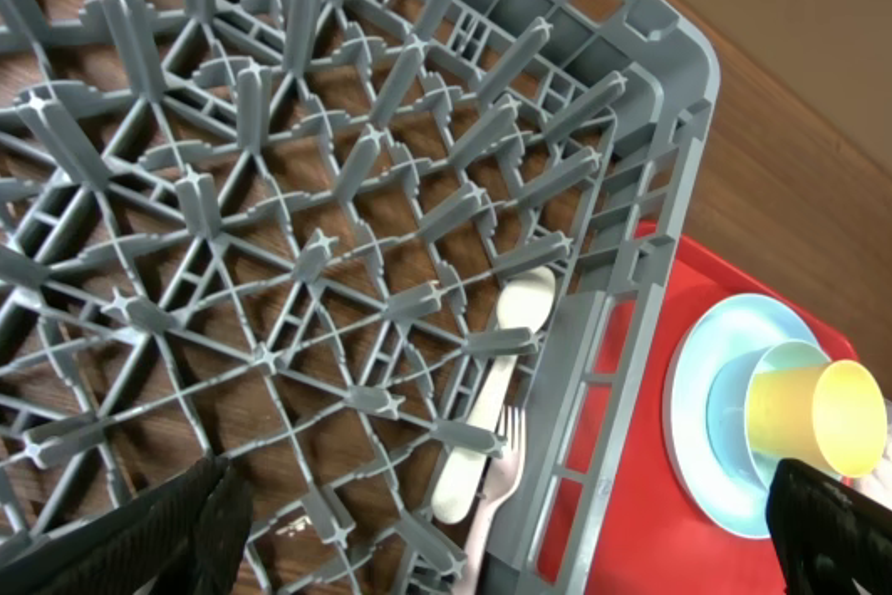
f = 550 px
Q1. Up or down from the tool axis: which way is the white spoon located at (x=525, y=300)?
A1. Down.

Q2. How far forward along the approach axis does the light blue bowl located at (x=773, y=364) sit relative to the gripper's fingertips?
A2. 260 millimeters.

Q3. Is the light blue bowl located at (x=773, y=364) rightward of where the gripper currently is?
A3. Yes.

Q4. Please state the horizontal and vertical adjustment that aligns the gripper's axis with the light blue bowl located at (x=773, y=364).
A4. 192 millimeters to the right and 145 millimeters down.

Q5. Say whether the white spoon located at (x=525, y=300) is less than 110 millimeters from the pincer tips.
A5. No.

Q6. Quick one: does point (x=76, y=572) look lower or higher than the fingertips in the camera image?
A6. Lower.

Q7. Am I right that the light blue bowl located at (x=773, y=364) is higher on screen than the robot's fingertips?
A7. Yes.

